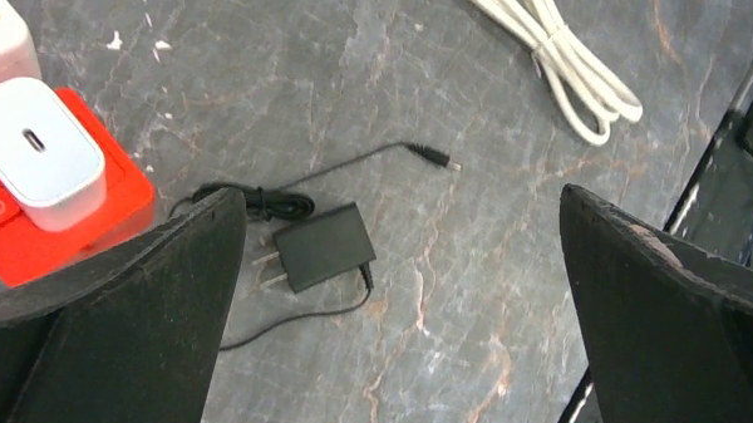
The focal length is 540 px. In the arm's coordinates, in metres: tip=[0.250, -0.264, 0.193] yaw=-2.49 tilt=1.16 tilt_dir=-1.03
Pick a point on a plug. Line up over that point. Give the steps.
Plug: at (323, 246)
Spot straight below the gripper: (331, 238)
Gap right in the image ≈ -0.005 m
Gap up in the image ≈ -0.005 m
Image right, in the arm's axes = (cos(yaw), sin(yaw)) = (cos(-2.49), sin(-2.49)) = (-0.795, -0.606)
Image up, in the arm's axes = (-sin(yaw), cos(yaw)) = (0.606, -0.795)
Move = gap right × image right + gap up × image up = -0.005 × (-0.795, -0.606) + (-0.005) × (0.606, -0.795) = (0.001, 0.007) m
Goal = tip + move = (0.250, -0.264) + (0.001, 0.007) = (0.251, -0.257) m
Length of the move = √(0.001² + 0.007²) = 0.007 m
Lined up to begin with (within 0.02 m)? 0.007 < 0.02, so yes
